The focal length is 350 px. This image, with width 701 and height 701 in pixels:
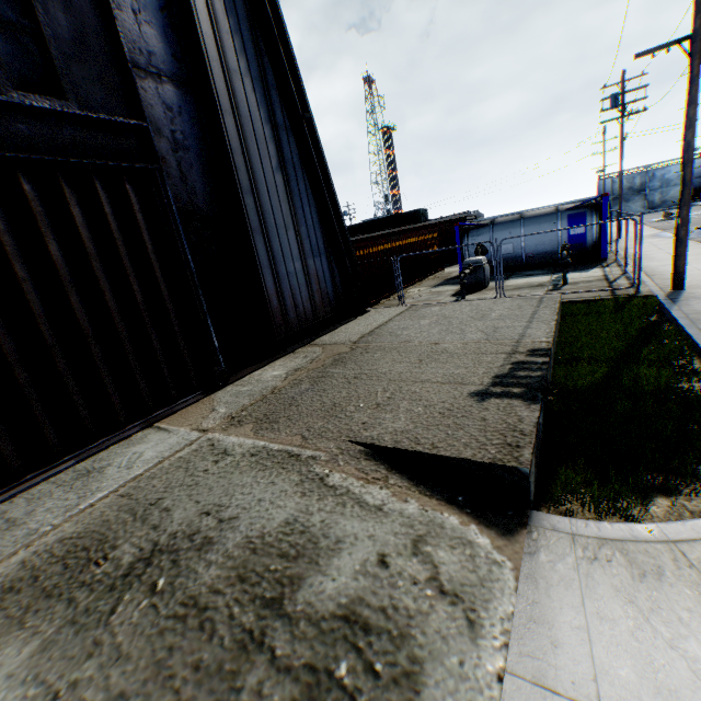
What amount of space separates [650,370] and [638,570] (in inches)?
158

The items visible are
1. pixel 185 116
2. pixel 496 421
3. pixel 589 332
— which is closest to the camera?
pixel 496 421

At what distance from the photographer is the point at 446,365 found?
6316 millimetres

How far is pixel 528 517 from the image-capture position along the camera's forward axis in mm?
3434

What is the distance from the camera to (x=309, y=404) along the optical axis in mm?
5785

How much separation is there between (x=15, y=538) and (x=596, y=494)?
6.14 m

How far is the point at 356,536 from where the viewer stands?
323 cm

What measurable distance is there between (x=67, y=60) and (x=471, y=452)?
8.04 m

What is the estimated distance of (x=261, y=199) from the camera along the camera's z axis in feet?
29.1

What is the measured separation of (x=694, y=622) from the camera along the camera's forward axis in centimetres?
236

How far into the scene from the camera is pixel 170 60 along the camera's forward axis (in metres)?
6.88

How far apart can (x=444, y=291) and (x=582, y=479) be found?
1377cm

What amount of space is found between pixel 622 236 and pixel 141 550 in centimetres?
3226

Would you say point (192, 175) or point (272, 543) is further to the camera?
point (192, 175)

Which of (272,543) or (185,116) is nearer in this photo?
(272,543)

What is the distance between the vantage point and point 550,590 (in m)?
2.74

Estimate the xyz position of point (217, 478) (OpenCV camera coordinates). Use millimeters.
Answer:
(-1600, 1534, 4215)

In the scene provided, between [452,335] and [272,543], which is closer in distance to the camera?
[272,543]

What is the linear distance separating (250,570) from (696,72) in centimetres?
1347

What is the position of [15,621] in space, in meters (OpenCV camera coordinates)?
(-2.67, 2.16, 2.79)

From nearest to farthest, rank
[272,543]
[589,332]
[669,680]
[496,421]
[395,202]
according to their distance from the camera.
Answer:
[669,680]
[272,543]
[496,421]
[589,332]
[395,202]

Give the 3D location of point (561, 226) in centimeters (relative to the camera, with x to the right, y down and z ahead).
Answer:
(1028, -606, 1709)

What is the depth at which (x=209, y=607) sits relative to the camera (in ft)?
8.71
